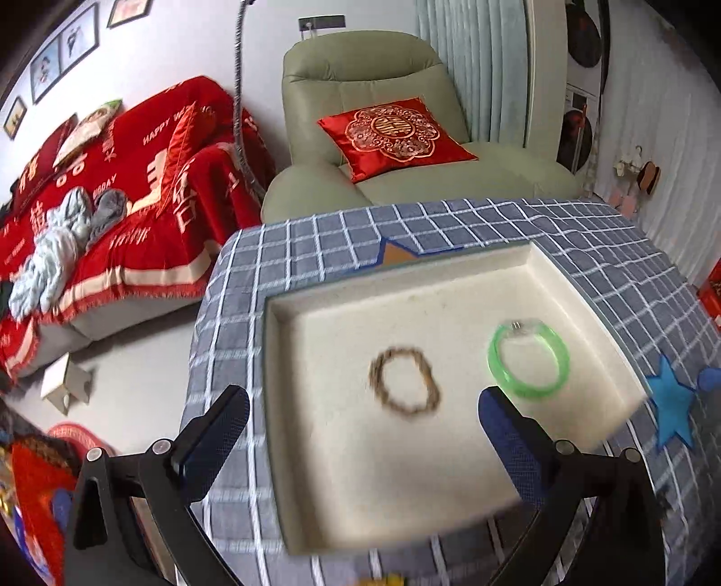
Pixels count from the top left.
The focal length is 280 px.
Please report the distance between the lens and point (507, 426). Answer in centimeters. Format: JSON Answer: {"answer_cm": 7.9}
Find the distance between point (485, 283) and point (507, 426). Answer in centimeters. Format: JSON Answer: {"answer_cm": 21.5}
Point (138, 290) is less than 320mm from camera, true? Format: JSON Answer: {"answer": false}
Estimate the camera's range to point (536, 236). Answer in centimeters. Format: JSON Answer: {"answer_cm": 32.5}
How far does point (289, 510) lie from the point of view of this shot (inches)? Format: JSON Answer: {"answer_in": 5.3}
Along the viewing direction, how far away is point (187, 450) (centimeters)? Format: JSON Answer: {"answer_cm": 6.1}
